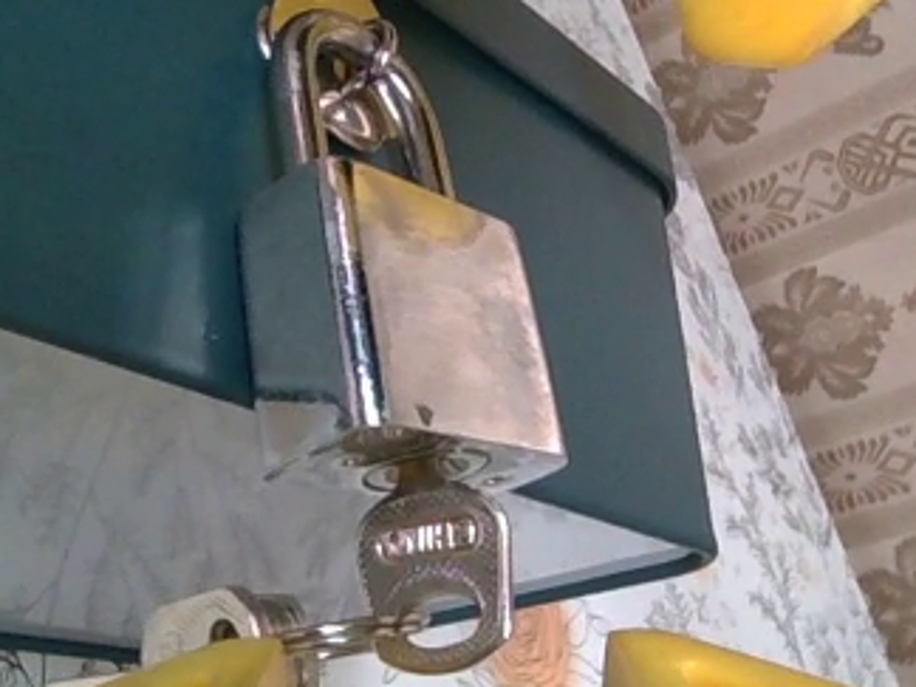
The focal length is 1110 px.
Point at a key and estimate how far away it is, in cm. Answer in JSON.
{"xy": [436, 535], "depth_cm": 9.9}
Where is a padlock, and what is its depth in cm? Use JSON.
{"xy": [400, 351], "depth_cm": 9.3}
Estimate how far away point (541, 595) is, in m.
0.186
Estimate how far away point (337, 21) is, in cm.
12.0
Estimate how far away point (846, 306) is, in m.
0.551
